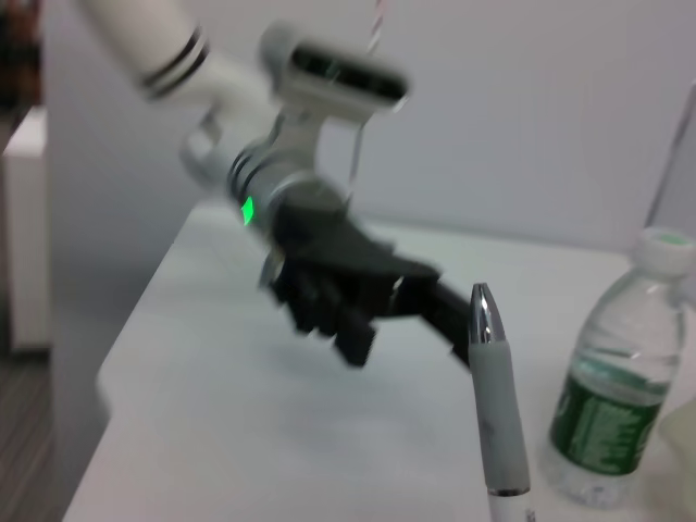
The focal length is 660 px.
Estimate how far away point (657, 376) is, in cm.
38.9
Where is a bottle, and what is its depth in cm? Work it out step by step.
Position in the image: (620, 425)
Edges: (571, 499), (676, 231)
Apparent span = √((676 - 571)² + (499 - 231)²) = 288 px
Actual span ≈ 18.6 cm
Depth = focal length · actual span / apparent span = 660 · 18.6 / 288 = 42.6 cm
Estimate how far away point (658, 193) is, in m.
0.86
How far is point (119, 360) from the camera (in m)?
0.51
